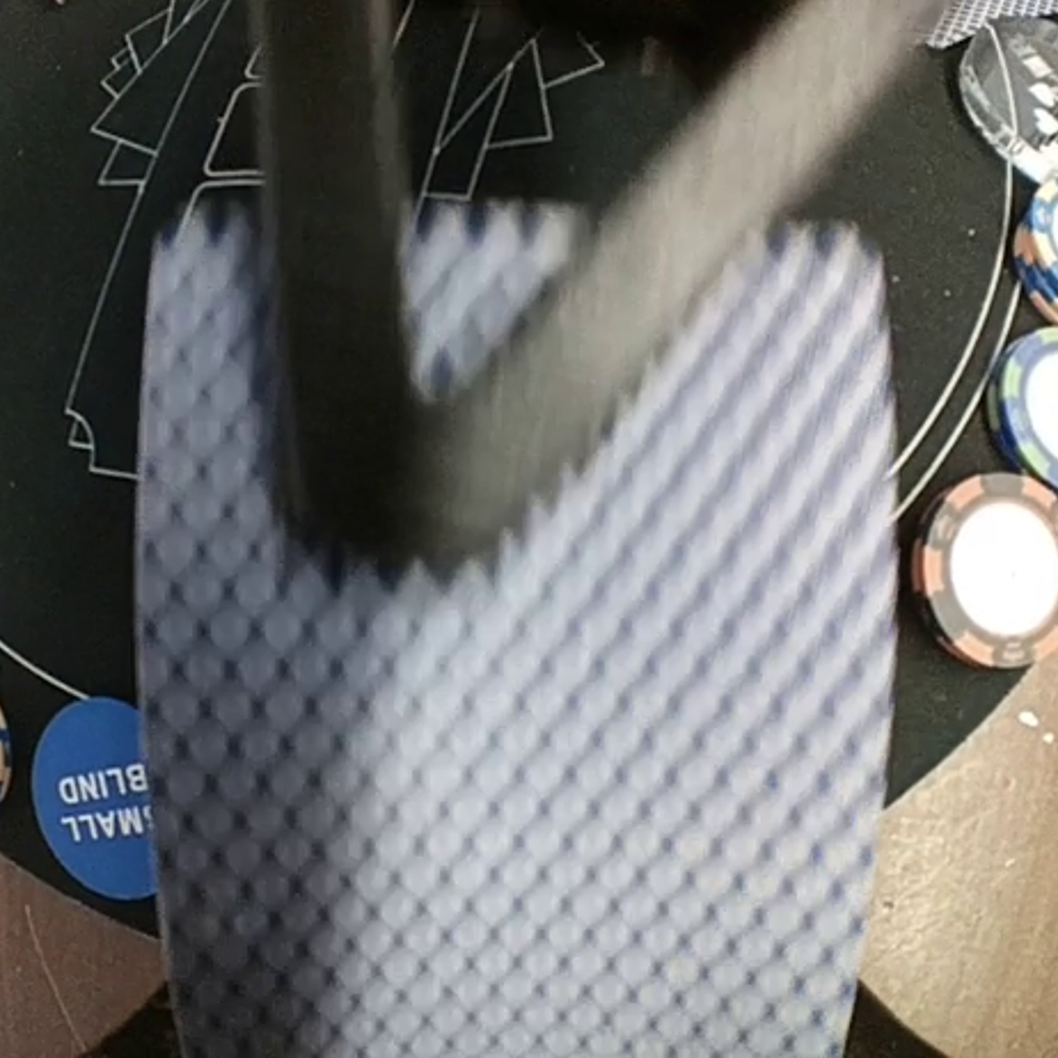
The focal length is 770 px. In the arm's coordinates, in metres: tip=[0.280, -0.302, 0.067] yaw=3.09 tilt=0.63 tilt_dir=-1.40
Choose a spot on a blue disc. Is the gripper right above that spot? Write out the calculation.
Blue disc: pixel (90, 784)
Spot straight below the gripper: (513, 931)
Gap right in the image ~ -0.109 m
Gap up in the image ~ 0.005 m
Image right, in the arm's axes = (cos(yaw), sin(yaw)) = (cos(3.09), sin(3.09)) = (-0.999, 0.052)
Image up, in the arm's axes = (-sin(yaw), cos(yaw)) = (-0.052, -0.999)
Move = gap right * image right + gap up * image up = -0.109 * (-0.999, 0.052) + 0.005 * (-0.052, -0.999) = (0.109, -0.011) m
Goal = tip + move = (0.280, -0.302) + (0.109, -0.011) = (0.389, -0.313) m
Distance to move = sqrt(0.109**2 + (-0.011)**2) = 0.110 m
Lined up (within 0.02 m)? 0.110 >= 0.02, so no
